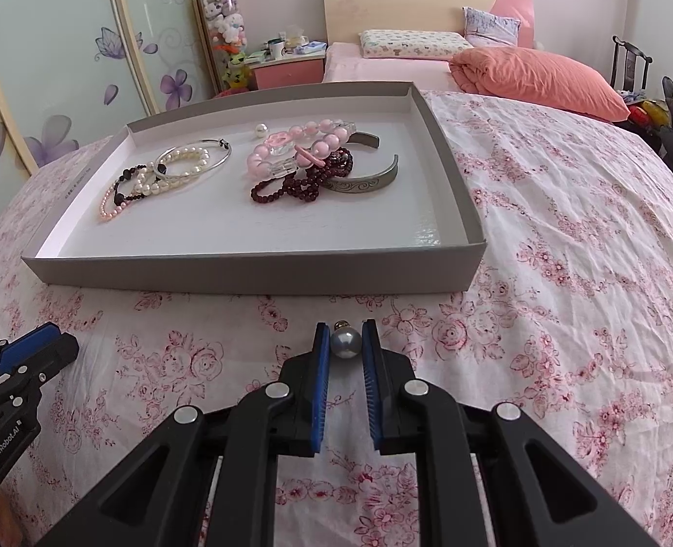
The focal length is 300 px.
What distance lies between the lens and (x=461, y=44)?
1.22 meters

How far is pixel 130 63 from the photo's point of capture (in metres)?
0.93

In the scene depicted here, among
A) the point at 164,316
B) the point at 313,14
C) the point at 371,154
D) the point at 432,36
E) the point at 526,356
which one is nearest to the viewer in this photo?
the point at 526,356

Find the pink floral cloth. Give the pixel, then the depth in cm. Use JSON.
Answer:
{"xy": [566, 257], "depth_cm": 14.2}

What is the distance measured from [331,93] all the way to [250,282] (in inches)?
8.15

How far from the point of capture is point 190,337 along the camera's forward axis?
135 mm

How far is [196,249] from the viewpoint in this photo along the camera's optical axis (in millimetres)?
170

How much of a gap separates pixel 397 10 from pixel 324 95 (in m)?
1.89

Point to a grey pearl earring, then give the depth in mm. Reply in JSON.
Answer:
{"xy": [345, 343], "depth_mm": 117}

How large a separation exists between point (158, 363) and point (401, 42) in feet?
5.80

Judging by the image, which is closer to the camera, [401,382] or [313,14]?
[401,382]

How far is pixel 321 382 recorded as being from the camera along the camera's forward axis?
8.6cm

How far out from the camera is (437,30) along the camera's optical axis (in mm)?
1411

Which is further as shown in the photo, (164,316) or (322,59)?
(322,59)

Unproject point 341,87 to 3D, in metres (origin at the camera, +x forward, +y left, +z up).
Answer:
(0.240, -0.004, 0.172)

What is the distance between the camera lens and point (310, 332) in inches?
5.26

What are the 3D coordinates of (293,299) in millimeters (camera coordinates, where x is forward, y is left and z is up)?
(144, 21, -13)

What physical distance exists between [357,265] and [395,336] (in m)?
0.04

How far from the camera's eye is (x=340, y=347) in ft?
0.38
